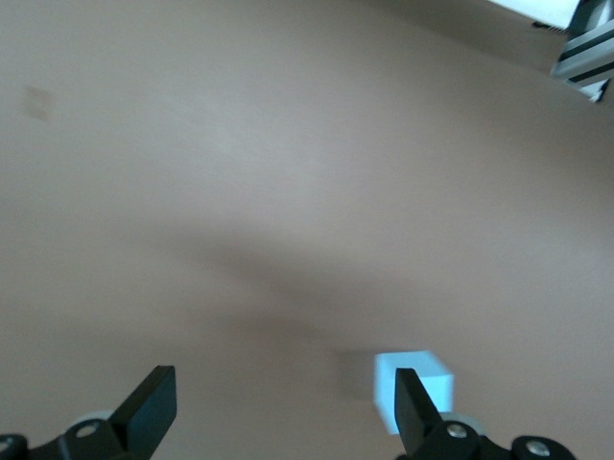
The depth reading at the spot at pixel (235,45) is 370 mm.
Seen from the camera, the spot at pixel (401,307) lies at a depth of 425 mm.
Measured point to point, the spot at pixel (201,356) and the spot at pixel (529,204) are 408 mm apart.
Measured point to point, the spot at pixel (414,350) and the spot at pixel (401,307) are 56 mm apart.
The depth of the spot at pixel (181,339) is 406 mm.
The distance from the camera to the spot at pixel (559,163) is 420 mm.
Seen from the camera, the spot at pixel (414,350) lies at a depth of 434 mm.
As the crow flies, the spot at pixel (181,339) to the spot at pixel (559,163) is 468 mm.
